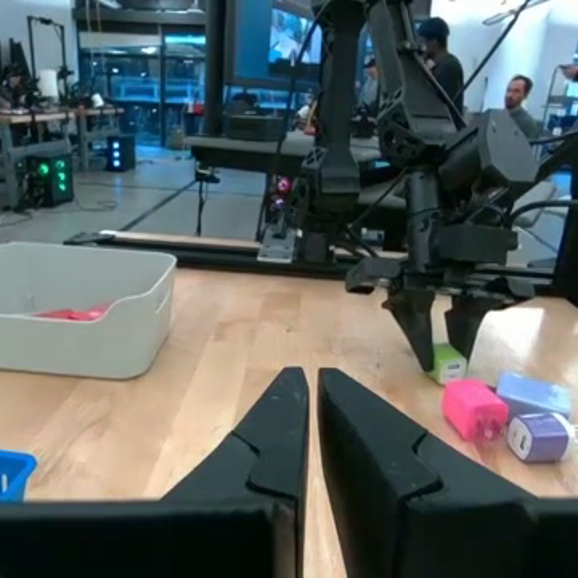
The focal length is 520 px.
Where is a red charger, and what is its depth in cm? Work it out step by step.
Pixel: (476, 411)
Edge pixels: (443, 410), (508, 410)
Span in the image = 508 - 443 = 65 px
Physical span ≈ 5.2 cm
Depth = focal length * physical span / span in the image = 520 * 5.2 / 65 = 41.6 cm
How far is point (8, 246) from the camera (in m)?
0.582
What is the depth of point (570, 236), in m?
0.744
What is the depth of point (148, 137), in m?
4.542
